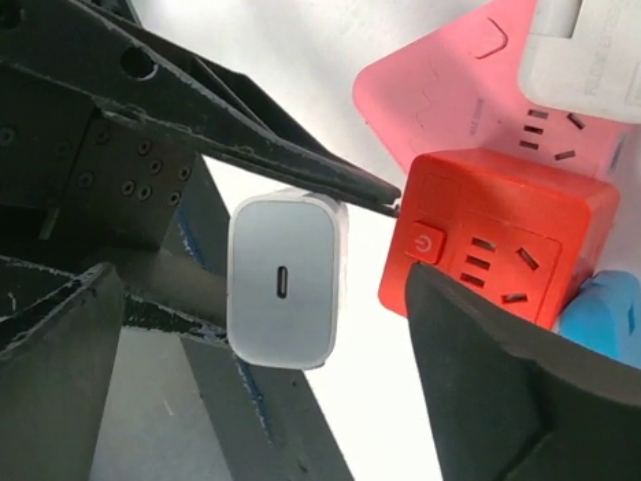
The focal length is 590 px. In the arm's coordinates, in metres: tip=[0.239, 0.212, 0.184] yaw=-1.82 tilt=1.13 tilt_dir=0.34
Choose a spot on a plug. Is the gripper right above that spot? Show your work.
Plug: pixel (603, 321)
Going straight down, the gripper lands at: (266, 274)
Error right in the picture ~ 0.044 m
Error up in the picture ~ -0.018 m
Picture right, in the arm's axes = (cos(yaw), sin(yaw)) = (cos(-1.82), sin(-1.82)) = (-0.247, -0.969)
Picture up, in the arm's axes = (-sin(yaw), cos(yaw)) = (0.969, -0.247)
Move = error right * picture right + error up * picture up = 0.044 * (-0.247, -0.969) + (-0.018) * (0.969, -0.247) = (-0.028, -0.038) m
Target = tip + move = (0.239, 0.212) + (-0.028, -0.038) = (0.211, 0.174) m
Length of the move = sqrt((-0.028)**2 + (-0.038)**2) = 0.047 m
Lined up (within 0.02 m)? 0.047 >= 0.02, so no
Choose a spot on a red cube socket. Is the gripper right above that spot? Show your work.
Red cube socket: pixel (507, 219)
Going straight down, the gripper lands at: (266, 274)
Error right in the picture ~ 0.020 m
Error up in the picture ~ 0.012 m
Picture right, in the arm's axes = (cos(yaw), sin(yaw)) = (cos(-1.82), sin(-1.82)) = (-0.247, -0.969)
Picture up, in the arm's axes = (-sin(yaw), cos(yaw)) = (0.969, -0.247)
Move = error right * picture right + error up * picture up = 0.020 * (-0.247, -0.969) + 0.012 * (0.969, -0.247) = (0.007, -0.022) m
Target = tip + move = (0.239, 0.212) + (0.007, -0.022) = (0.246, 0.190) m
Length of the move = sqrt(0.007**2 + (-0.022)**2) = 0.023 m
Lined up (within 0.02 m)? 0.023 >= 0.02, so no
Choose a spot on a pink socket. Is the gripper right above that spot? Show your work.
Pink socket: pixel (438, 99)
Going straight down, the gripper lands at: (266, 274)
Error right in the picture ~ -0.036 m (measured parallel to the ground, though from here the point appears right of the landing spot)
Error up in the picture ~ 0.061 m
Picture right, in the arm's axes = (cos(yaw), sin(yaw)) = (cos(-1.82), sin(-1.82)) = (-0.247, -0.969)
Picture up, in the arm's axes = (-sin(yaw), cos(yaw)) = (0.969, -0.247)
Move = error right * picture right + error up * picture up = -0.036 * (-0.247, -0.969) + 0.061 * (0.969, -0.247) = (0.068, 0.020) m
Target = tip + move = (0.239, 0.212) + (0.068, 0.020) = (0.307, 0.232) m
Length of the move = sqrt(0.068**2 + 0.020**2) = 0.071 m
Lined up (within 0.02 m)? 0.071 >= 0.02, so no
